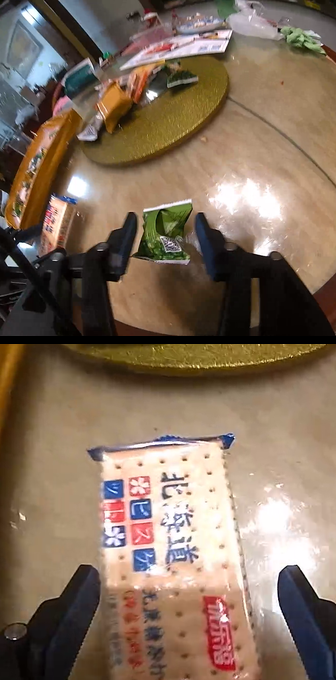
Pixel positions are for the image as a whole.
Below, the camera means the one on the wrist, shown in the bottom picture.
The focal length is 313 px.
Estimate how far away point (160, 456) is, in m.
0.13
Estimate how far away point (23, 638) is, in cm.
6.9
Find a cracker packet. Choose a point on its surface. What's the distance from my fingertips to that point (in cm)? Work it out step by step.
Where the fingertips would meet: pixel (187, 573), depth ≈ 13.1 cm
Cracker packet: pixel (170, 562), depth ≈ 11.2 cm
Forward = object depth - fingertip depth = 11.2 - 13.1 = -1.9 cm
Right of the fingertips ≈ -0.6 cm
Down from the fingertips ≈ -0.9 cm
Total distance = √(forward² + right² + down²) = √((-1.9)² + (-0.6)² + (-0.9)²) = 2.2 cm
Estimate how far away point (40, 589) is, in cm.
15.7
